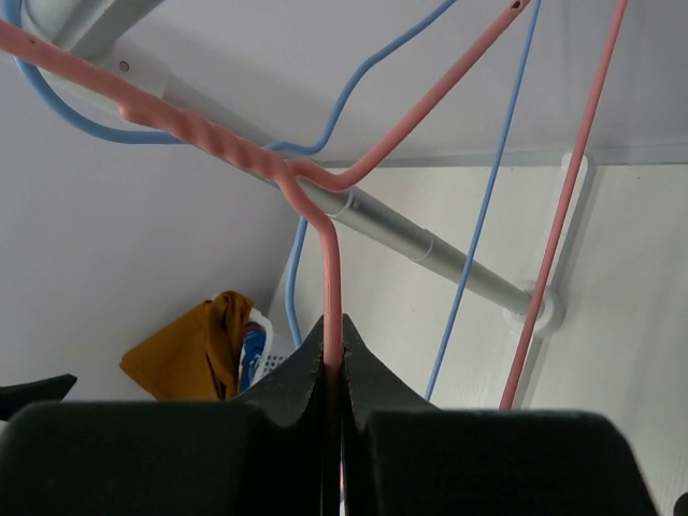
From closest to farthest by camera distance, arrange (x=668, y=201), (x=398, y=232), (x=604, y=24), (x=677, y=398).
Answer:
(x=398, y=232)
(x=604, y=24)
(x=677, y=398)
(x=668, y=201)

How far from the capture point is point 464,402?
494 millimetres

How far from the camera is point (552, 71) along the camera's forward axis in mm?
379

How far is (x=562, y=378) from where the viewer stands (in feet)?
1.394

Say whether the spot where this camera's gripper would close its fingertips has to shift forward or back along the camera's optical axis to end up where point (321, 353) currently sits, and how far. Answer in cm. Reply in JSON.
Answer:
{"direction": "back", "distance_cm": 4.3}

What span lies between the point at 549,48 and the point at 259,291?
0.706 metres

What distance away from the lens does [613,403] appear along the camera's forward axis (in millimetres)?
387

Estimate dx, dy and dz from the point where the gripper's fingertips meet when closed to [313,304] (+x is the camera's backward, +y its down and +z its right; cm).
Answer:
(-60.6, 5.7, -5.1)

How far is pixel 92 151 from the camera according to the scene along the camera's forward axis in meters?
0.680

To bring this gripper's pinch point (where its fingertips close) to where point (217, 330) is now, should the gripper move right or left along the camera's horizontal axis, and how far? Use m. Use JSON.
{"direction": "left", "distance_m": 0.200}

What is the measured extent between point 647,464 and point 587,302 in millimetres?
151

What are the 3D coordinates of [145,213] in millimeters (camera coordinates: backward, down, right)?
(-744, -86, -352)

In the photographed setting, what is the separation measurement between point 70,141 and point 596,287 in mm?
760

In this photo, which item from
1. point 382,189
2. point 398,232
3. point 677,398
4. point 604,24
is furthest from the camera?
point 382,189

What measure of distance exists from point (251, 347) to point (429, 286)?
28.1 cm

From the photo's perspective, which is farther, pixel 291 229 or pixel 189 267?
pixel 291 229

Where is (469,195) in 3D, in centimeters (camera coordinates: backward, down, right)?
(-57.6, -9.1, 17.2)

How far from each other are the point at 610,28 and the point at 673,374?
11.46 inches

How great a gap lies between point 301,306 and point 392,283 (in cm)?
21.6

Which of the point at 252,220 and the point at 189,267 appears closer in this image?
the point at 189,267

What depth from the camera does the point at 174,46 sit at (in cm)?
58.5

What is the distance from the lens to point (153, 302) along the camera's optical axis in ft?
2.546

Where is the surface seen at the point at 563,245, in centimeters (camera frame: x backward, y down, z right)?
(-44.7, -1.7, 23.5)

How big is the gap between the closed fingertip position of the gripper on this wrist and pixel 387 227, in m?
0.109

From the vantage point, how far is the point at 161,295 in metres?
0.784

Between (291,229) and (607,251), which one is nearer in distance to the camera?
(607,251)

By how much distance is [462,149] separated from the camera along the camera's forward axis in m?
0.595
